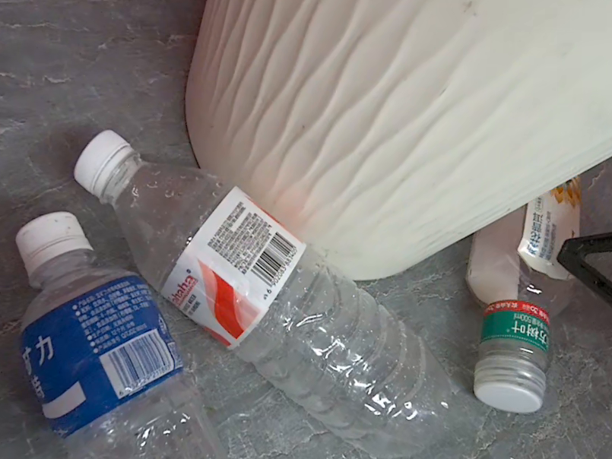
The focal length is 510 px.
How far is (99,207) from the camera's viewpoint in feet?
0.960

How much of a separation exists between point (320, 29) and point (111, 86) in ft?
0.592

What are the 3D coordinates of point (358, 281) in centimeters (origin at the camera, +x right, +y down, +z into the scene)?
(3.4, 3.4, 35.4)

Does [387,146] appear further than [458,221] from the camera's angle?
No

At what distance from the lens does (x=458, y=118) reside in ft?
0.681

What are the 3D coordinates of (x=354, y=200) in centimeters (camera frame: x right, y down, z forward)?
(2.3, -1.3, 26.5)

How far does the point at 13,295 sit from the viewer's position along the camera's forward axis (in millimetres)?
251

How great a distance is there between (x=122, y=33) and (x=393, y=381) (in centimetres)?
27.9

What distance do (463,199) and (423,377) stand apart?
0.087 metres

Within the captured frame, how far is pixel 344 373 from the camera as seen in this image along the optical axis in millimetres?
252

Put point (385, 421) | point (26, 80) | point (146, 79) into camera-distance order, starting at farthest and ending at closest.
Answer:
point (146, 79) → point (26, 80) → point (385, 421)

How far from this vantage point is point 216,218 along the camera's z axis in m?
0.252

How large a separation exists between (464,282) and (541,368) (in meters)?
0.085

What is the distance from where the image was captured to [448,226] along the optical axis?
0.282m

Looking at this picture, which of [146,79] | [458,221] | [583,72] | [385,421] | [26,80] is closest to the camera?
[583,72]

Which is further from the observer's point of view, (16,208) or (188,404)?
(16,208)

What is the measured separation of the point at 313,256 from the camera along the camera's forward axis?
271 millimetres

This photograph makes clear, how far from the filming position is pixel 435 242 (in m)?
0.306

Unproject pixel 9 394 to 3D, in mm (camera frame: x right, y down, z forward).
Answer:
(-144, 75, 231)

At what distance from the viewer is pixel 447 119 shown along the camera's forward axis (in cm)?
20.9

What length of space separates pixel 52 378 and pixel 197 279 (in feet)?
0.253

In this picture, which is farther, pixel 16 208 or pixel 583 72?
pixel 16 208

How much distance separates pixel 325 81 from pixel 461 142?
0.061 metres
